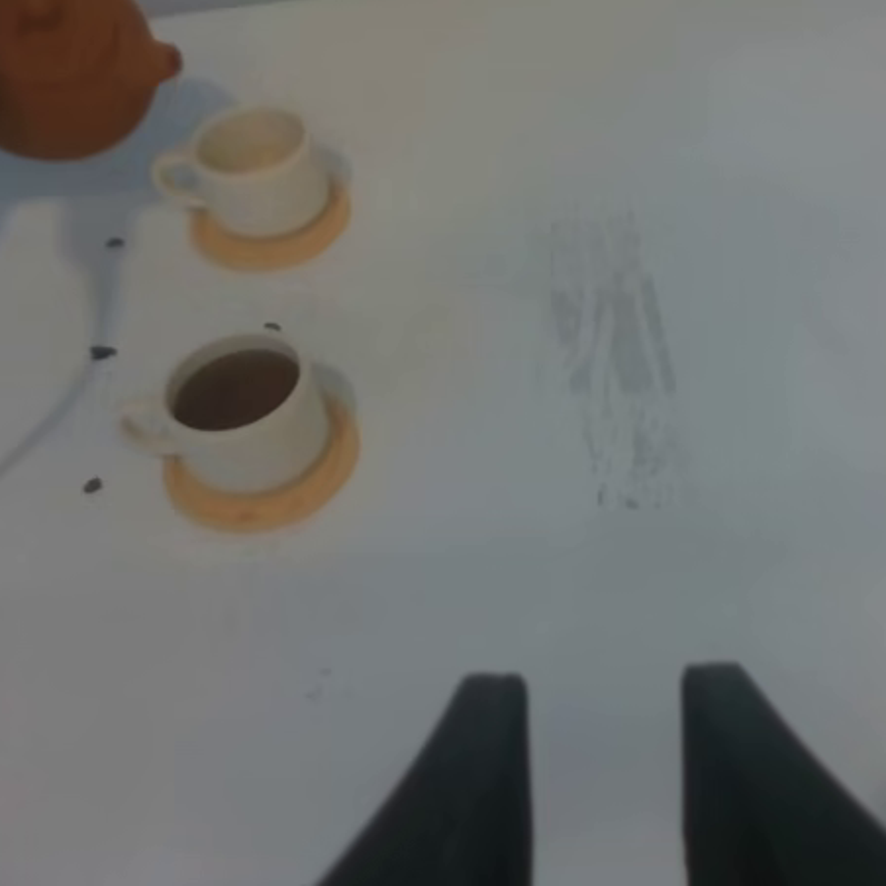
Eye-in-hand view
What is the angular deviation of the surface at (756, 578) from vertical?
Approximately 90°.
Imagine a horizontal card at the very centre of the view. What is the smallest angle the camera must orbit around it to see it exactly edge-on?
Approximately 49°.
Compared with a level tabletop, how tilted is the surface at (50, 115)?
Approximately 85°.
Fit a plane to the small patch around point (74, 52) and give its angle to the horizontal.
Approximately 57°.
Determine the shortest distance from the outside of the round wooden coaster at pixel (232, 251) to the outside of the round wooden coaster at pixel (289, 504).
Approximately 0.094 m.
